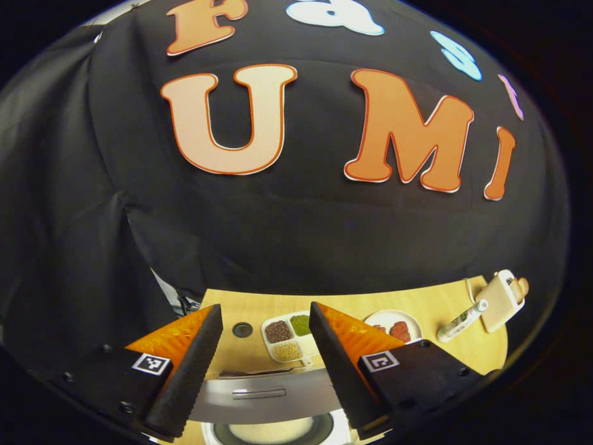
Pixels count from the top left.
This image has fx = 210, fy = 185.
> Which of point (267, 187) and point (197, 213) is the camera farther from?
point (197, 213)
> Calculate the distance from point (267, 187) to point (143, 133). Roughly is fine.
approximately 434 mm
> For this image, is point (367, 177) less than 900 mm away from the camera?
yep
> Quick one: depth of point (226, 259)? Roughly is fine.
approximately 699 mm
